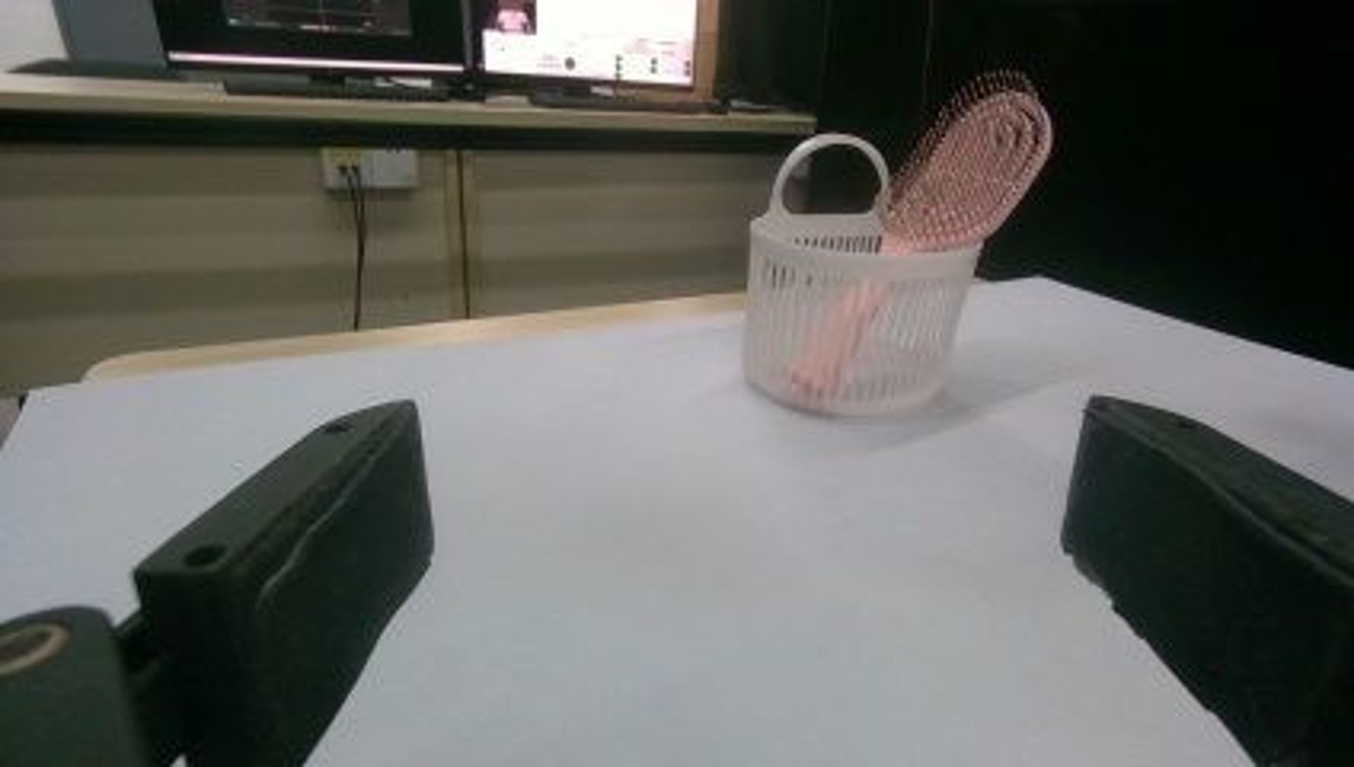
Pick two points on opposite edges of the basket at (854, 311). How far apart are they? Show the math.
Real size ≈ 11.8 cm
Edges: (753, 252), (959, 310)
Size in pixels = √((959 - 753)² + (310 - 252)²) = 214 px
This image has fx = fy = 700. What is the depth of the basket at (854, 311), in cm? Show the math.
Depth = focal length × real size / size in pixels = 700 × 11.8 / 214 = 38.6 cm
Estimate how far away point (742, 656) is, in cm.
22.3
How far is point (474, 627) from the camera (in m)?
0.23
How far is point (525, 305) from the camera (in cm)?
162.9
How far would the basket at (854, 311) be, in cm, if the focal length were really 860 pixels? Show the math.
Depth = focal length × real size / size in pixels = 860 × 11.8 / 214 = 47.4 cm
